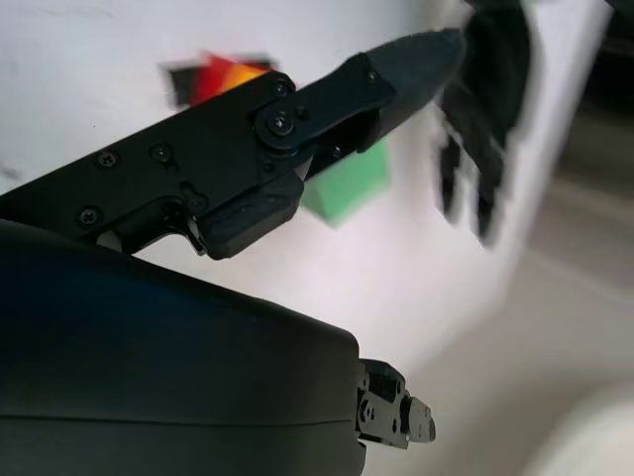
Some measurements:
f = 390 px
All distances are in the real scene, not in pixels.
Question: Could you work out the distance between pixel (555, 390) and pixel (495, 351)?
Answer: 13.0 cm

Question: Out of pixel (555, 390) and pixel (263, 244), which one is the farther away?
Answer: pixel (555, 390)

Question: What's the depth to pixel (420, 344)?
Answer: 78.1 cm

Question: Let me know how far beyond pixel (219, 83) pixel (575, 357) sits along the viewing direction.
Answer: 57.9 cm

